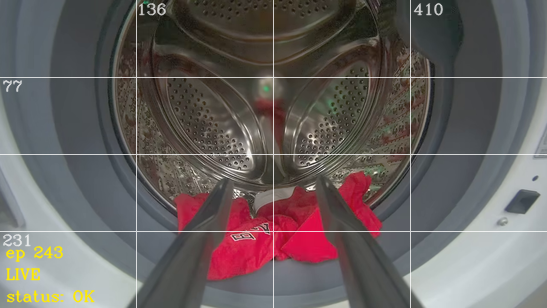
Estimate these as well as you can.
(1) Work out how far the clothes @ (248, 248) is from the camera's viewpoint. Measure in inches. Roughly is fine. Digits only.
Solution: 9
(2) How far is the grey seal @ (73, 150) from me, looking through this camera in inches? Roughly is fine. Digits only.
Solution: 5
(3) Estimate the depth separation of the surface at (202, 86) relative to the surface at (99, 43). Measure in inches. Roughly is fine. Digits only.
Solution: 12
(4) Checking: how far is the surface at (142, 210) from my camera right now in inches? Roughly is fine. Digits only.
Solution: 8
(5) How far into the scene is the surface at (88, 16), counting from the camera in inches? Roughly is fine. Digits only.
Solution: 4
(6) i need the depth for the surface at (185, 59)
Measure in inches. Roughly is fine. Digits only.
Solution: 15
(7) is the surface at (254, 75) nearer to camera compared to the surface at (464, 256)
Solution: No
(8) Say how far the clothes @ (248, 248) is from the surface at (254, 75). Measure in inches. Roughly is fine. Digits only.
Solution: 13
